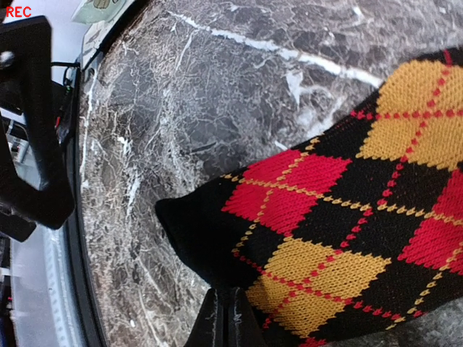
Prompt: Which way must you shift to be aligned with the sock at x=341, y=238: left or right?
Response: Should be right.

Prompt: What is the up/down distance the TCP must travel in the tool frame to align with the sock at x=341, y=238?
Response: Just 3.5 cm up.

